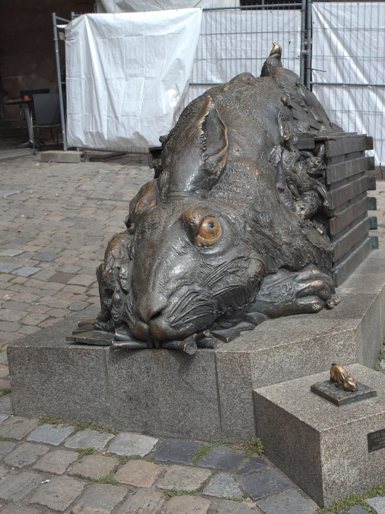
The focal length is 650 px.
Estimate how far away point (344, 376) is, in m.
3.303
